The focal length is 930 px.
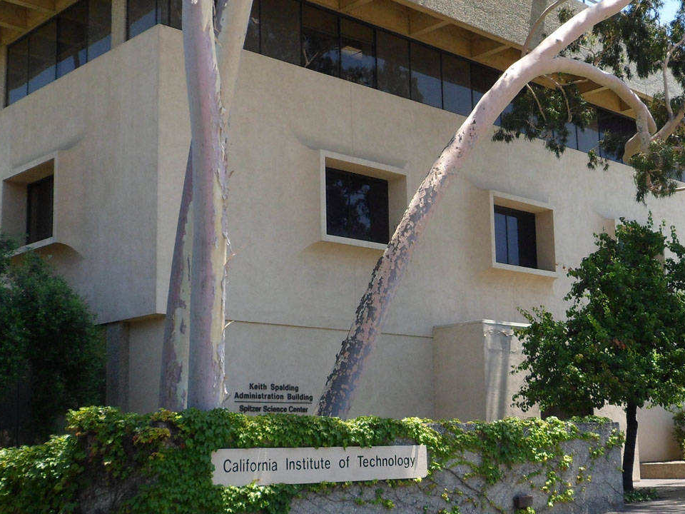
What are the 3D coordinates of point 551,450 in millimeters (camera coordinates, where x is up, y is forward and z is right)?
(-3034, 14519, 3281)

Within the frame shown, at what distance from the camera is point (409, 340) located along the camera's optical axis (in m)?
19.9

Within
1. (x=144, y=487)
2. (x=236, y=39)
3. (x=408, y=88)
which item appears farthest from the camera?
(x=408, y=88)

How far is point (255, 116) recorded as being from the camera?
1812cm

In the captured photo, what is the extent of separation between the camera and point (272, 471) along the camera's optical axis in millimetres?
11114

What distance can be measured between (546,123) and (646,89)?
19.2 ft

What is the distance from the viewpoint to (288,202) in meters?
18.3

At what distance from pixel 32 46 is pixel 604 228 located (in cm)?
1486

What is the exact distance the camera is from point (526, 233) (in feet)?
76.2

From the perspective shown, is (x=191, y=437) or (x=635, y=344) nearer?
(x=191, y=437)

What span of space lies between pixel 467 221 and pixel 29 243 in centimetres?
965

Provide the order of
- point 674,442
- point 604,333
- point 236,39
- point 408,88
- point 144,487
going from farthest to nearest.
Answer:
point 674,442, point 408,88, point 604,333, point 236,39, point 144,487

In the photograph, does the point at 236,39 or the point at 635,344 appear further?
the point at 635,344

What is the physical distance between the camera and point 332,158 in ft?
62.1

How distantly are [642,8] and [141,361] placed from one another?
13.3m

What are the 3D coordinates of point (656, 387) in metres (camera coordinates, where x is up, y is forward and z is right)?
(-2.39, 16.91, 5.74)

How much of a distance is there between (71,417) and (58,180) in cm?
883

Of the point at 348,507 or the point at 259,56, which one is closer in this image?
the point at 348,507

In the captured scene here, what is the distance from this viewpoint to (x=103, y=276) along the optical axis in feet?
57.5

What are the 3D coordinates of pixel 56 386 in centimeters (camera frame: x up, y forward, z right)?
(-223, 1613, -492)

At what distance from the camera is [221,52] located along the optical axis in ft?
42.3

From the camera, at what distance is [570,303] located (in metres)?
23.3

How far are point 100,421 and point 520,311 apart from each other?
1071 centimetres
